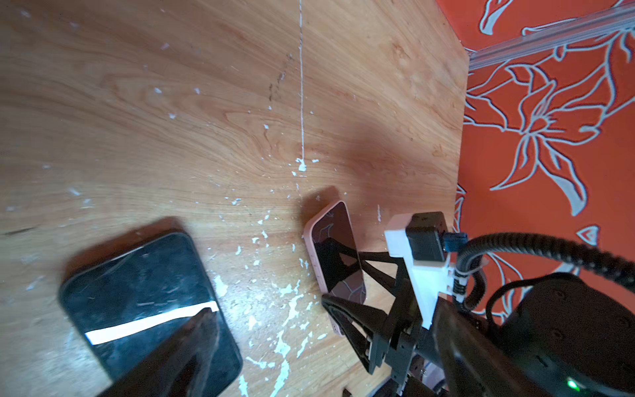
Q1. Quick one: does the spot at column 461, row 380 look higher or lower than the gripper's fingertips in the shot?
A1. Lower.

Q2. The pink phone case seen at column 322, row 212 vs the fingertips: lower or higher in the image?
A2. Higher.

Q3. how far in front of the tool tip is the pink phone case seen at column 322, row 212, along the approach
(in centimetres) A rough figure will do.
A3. 16 centimetres.

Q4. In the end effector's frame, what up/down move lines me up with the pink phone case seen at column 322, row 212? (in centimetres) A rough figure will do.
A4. 5 centimetres down.

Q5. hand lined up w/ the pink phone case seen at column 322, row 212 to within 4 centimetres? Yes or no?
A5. no

